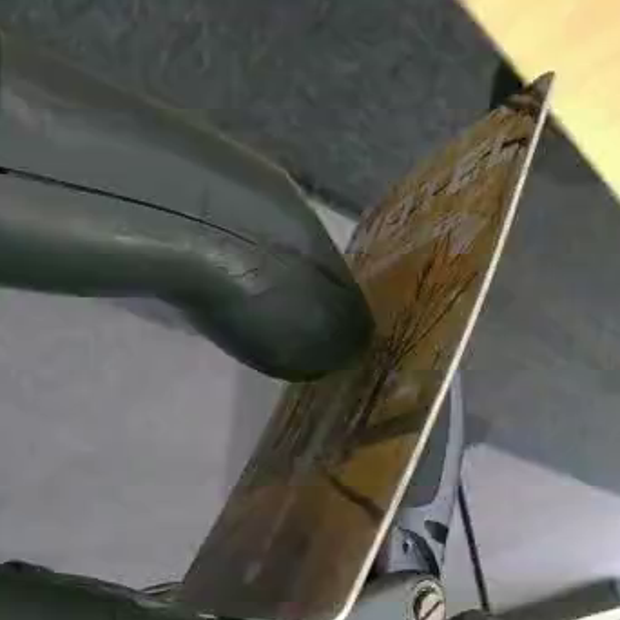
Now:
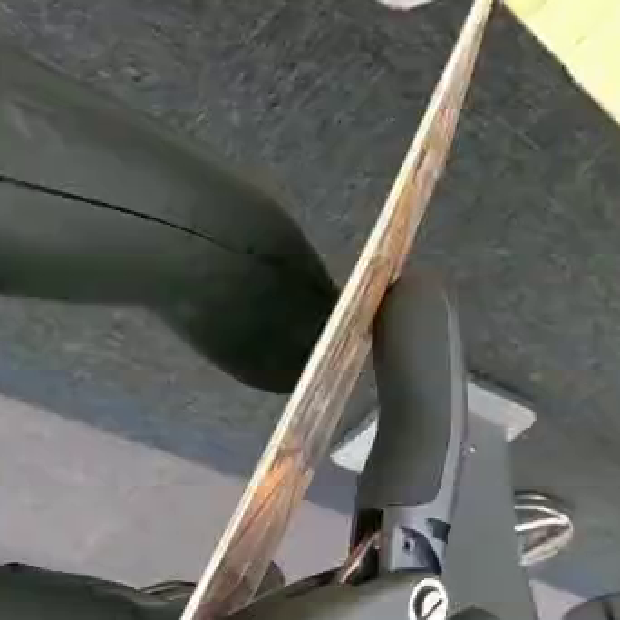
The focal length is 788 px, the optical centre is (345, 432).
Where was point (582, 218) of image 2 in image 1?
[431, 38]
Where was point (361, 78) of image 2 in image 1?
out of view
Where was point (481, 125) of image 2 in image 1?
out of view
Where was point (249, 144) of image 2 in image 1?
out of view
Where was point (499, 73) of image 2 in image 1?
out of view
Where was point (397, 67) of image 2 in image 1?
out of view
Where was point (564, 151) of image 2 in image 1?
out of view
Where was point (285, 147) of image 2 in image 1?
out of view
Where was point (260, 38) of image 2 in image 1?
out of view
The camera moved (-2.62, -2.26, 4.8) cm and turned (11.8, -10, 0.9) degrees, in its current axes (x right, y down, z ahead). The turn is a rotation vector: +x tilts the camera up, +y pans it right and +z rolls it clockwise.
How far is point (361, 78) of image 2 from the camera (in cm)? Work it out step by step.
Match in image 1: out of view, so can't triangulate
Depth by eye ≈ 98.8 cm
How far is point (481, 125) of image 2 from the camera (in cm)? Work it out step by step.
Match in image 1: out of view, so can't triangulate
Depth by eye ≈ 105.9 cm
